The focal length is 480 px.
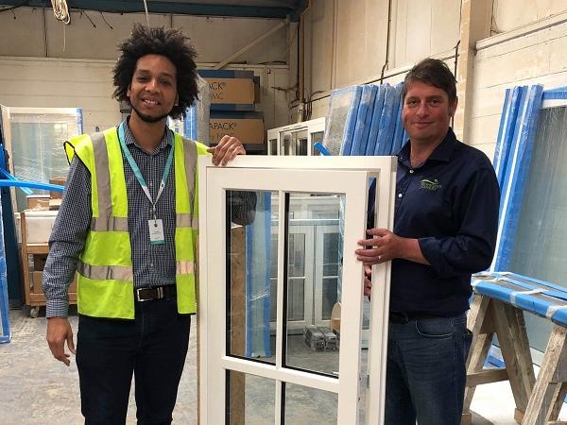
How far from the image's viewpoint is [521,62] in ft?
8.12

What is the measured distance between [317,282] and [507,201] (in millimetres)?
1571

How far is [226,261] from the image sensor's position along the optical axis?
125 cm

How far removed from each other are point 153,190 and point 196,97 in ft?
1.19

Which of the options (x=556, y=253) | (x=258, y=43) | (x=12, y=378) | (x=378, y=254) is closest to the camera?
(x=378, y=254)

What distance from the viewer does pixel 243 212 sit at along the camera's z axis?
128 cm

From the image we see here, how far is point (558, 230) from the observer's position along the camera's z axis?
228cm

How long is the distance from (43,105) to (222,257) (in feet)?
19.0

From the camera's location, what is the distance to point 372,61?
4.45 m

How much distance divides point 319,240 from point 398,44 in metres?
3.16

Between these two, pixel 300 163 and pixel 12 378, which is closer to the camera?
pixel 300 163

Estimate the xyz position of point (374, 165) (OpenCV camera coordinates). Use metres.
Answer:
(0.20, -0.10, 1.05)

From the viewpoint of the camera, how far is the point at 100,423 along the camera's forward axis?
1.26m

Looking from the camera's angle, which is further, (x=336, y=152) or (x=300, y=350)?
(x=336, y=152)

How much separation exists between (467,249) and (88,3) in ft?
20.7

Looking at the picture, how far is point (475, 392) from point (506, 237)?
0.77 m

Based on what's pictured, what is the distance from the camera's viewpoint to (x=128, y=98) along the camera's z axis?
1.31 meters

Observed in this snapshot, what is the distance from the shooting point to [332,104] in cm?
302

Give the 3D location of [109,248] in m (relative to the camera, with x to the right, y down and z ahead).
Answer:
(-0.44, 0.09, 1.21)

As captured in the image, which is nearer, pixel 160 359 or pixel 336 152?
pixel 160 359

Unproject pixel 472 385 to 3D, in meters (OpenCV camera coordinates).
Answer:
(0.79, 0.72, 1.99)

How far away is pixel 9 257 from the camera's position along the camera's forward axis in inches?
154

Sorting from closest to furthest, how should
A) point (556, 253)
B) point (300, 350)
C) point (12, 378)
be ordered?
1. point (300, 350)
2. point (556, 253)
3. point (12, 378)
